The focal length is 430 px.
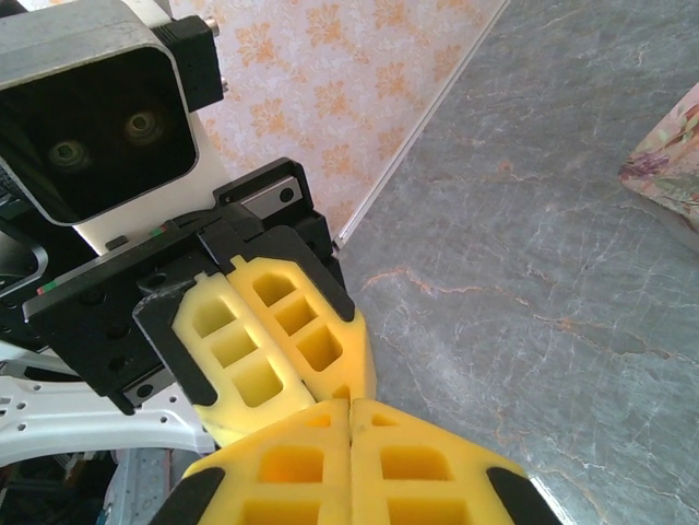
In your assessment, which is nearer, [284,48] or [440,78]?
[284,48]

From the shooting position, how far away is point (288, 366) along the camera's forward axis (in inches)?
4.29

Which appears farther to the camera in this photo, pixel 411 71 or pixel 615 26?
pixel 411 71

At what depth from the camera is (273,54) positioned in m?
0.560

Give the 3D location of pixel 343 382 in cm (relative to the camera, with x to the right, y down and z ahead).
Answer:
(-0.3, 3.2, 11.0)

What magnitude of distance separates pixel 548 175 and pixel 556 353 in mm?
163

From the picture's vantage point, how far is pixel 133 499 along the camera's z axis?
705mm

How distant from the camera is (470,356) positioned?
0.381 metres

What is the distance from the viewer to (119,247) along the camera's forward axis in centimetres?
13.5

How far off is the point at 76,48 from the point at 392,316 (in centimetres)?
41.9

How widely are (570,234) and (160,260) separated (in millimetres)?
324

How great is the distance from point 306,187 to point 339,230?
21.90 inches

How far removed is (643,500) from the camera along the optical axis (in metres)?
0.249

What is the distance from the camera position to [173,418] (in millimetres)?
367

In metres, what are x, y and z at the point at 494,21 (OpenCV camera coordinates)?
(0.180, -0.305, 0.544)

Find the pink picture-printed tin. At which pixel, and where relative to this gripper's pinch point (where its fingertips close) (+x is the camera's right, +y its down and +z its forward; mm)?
(672, 156), offset (168, -89, 131)

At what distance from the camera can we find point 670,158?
22.5 cm

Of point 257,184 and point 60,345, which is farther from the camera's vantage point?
point 257,184
